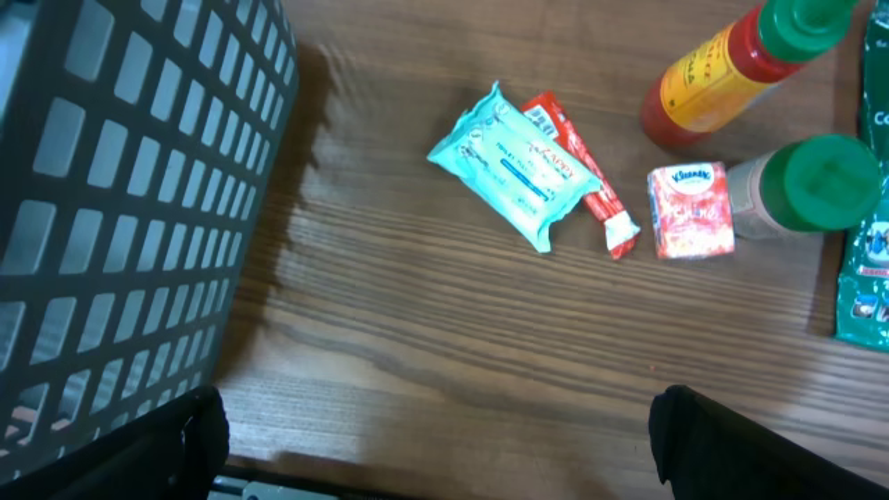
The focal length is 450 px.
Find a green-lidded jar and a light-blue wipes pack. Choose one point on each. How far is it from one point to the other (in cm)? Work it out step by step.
Green-lidded jar: pixel (803, 189), depth ~ 29.8 cm
Light-blue wipes pack: pixel (497, 153), depth ~ 35.9 cm
Difference in the image plane ~ 20.1 cm
Depth difference = 35.9 - 29.8 = 6.1 cm
Straight-line distance = sqrt(difference in the image plane**2 + depth difference**2) = sqrt(20.1**2 + 6.1**2) = 21.0 cm
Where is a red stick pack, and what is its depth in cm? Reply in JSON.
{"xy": [542, 109], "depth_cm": 38.3}
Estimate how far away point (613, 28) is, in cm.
39.5
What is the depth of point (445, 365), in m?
0.382
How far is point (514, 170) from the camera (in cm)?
35.9
